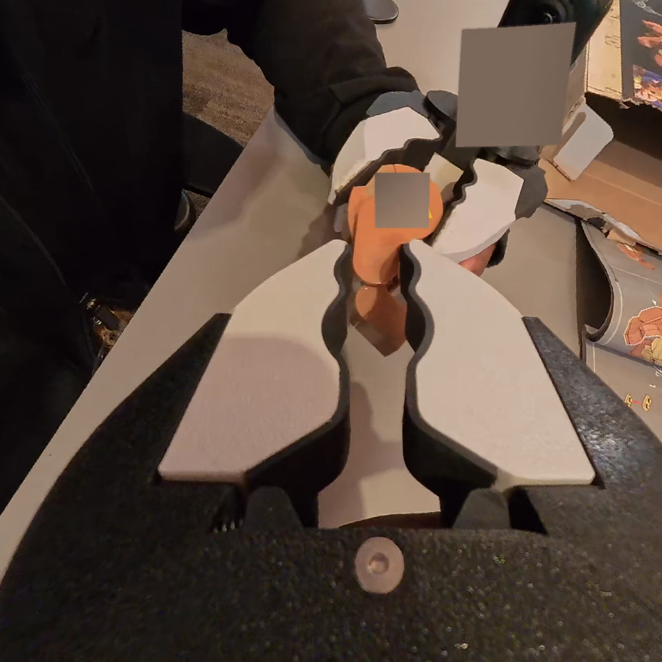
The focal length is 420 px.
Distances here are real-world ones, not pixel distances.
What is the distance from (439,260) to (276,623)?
8.6 cm

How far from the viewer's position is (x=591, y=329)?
1.007 feet

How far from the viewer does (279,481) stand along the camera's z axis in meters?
0.07

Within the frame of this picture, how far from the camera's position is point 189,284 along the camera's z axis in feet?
0.94

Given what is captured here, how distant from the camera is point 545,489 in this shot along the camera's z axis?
2.47 inches

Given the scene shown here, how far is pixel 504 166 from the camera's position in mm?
200

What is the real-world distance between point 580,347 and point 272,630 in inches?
12.86

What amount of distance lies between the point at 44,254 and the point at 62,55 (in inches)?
3.87

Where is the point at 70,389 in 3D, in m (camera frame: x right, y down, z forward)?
(-0.150, 0.031, 0.272)

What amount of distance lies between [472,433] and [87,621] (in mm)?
54

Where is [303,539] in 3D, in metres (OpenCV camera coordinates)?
(-0.003, 0.025, 0.056)

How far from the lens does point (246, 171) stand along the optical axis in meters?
0.33

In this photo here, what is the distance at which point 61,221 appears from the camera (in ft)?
0.76

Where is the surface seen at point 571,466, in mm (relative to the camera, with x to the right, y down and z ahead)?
(38, 21, 64)

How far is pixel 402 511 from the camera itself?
252mm

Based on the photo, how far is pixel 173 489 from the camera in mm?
68
